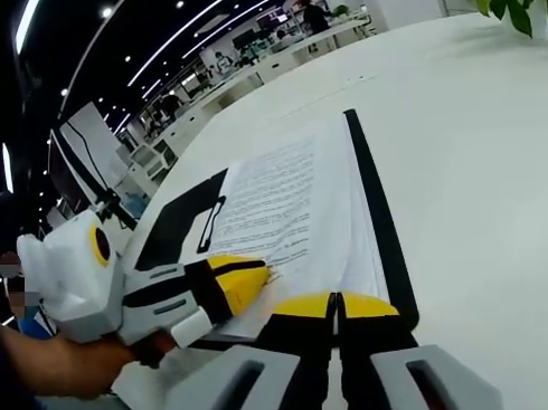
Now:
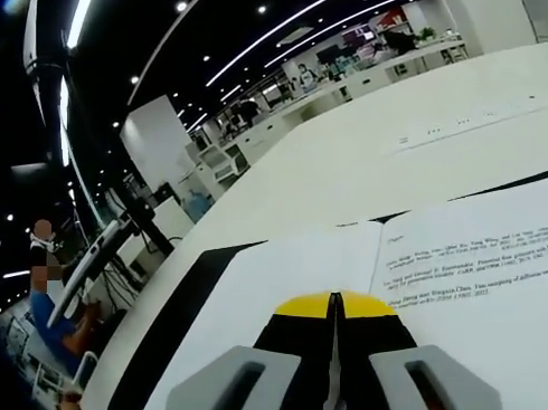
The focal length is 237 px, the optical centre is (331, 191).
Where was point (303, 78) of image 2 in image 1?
[220, 65]
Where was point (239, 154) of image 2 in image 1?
[167, 149]
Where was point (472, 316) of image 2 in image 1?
[262, 175]
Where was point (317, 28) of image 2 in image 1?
[233, 14]
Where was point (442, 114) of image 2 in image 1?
[296, 99]
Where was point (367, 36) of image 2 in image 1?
[281, 18]
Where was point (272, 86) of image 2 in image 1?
[190, 76]
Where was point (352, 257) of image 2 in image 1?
[233, 173]
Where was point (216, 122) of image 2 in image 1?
[139, 121]
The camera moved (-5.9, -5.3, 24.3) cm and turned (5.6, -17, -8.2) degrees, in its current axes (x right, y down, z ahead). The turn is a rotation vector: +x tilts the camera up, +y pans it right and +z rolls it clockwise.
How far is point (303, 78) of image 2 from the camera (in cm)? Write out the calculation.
Same point in image 1: (220, 65)
Lens distortion: too large to triangulate
Estimated depth ~ 537.8 cm
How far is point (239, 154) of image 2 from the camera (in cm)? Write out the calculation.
Same point in image 1: (167, 149)
Lens distortion: too large to triangulate
Estimated depth ~ 293.9 cm
